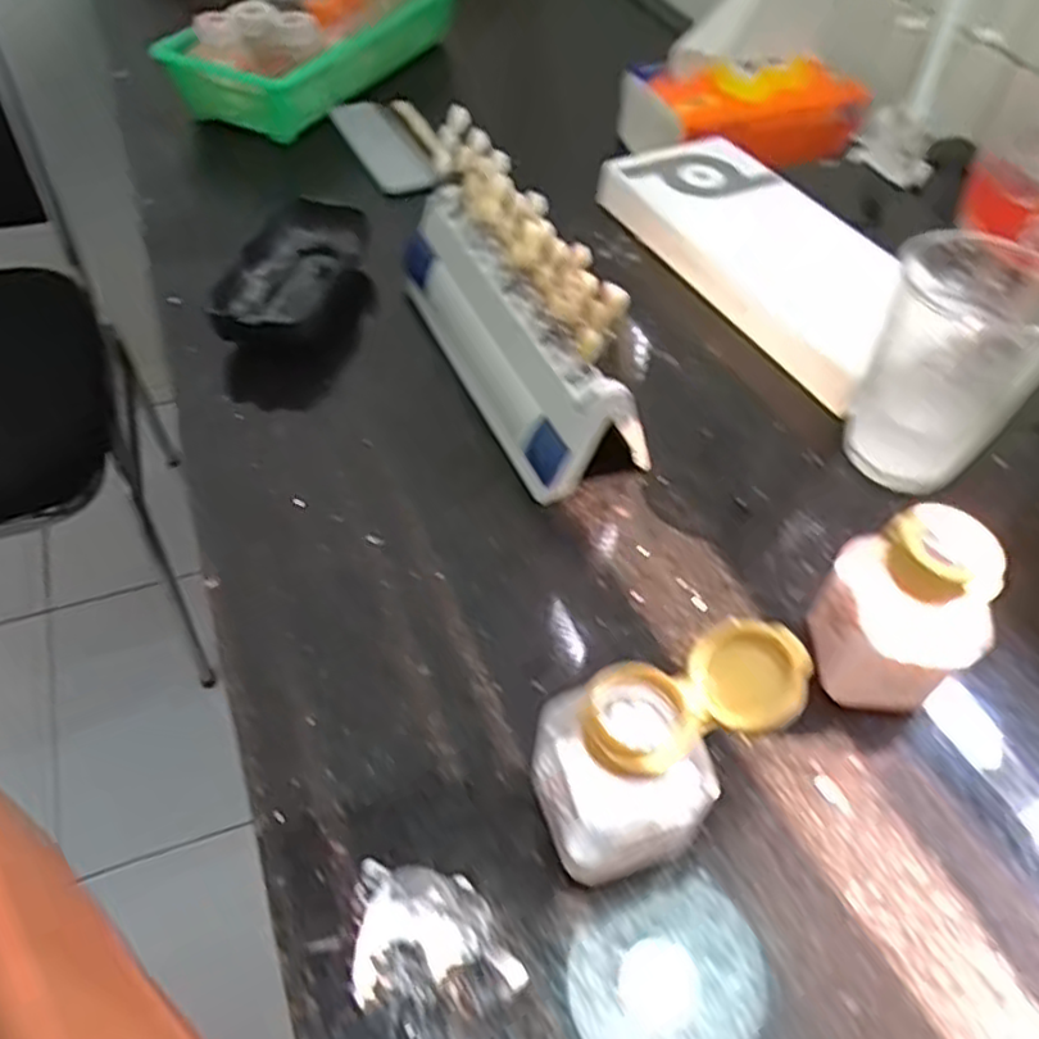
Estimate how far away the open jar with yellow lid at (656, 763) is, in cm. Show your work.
Edge pixels: (530, 779), (813, 666)
True size ≈ 8.9 cm
Size in the image = √((813 - 530)² + (779 - 666)²) = 305 px
Focal length ≈ 850 px
Depth = focal length × true size / size in the image = 850 × 8.9 / 305 = 24.8 cm
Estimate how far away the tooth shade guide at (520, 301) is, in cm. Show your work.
Edge pixels: (417, 114), (636, 469)
True size ≈ 18.9 cm
Size in the image = √((636 - 417)² + (469 - 114)²) = 417 px
Depth = focal length × true size / size in the image = 850 × 18.9 / 417 = 38.5 cm
